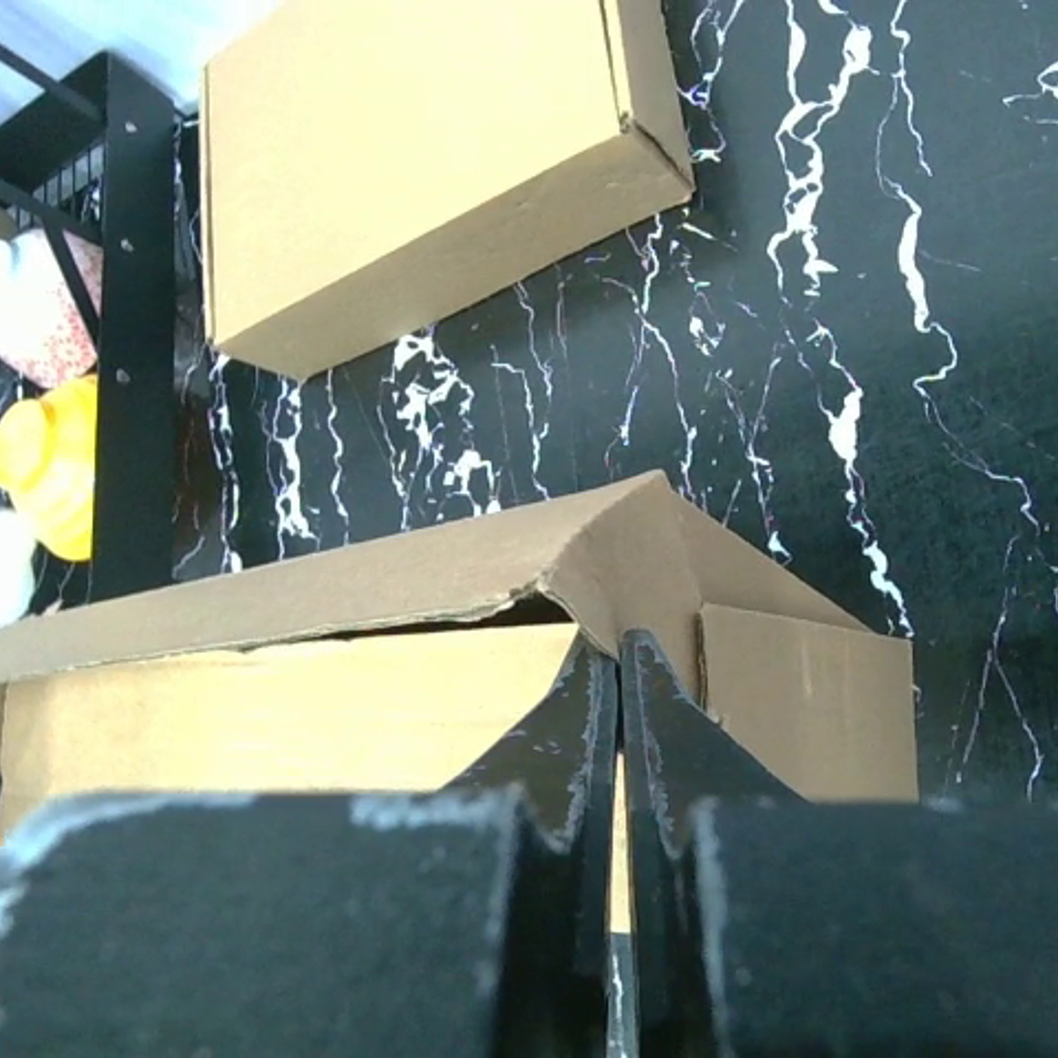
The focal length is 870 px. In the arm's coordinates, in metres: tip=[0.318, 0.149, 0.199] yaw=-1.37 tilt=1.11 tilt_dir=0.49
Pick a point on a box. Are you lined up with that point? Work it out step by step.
Box: pixel (408, 155)
Going straight down, the gripper lands at: (709, 654)
Offset right in the image ≈ -0.191 m
Offset up in the image ≈ 0.234 m
Image right, in the arm's axes = (cos(yaw), sin(yaw)) = (cos(-1.37), sin(-1.37)) = (0.199, -0.980)
Image up, in the arm's axes = (-sin(yaw), cos(yaw)) = (0.980, 0.199)
Move = offset right × image right + offset up × image up = -0.191 × (0.199, -0.980) + 0.234 × (0.980, 0.199) = (0.191, 0.234) m
Target = tip + move = (0.318, 0.149) + (0.191, 0.234) = (0.509, 0.383) m
Length of the move = √(0.191² + 0.234²) = 0.302 m
Lined up (within 0.02 m)? 0.302 ≥ 0.02, so no
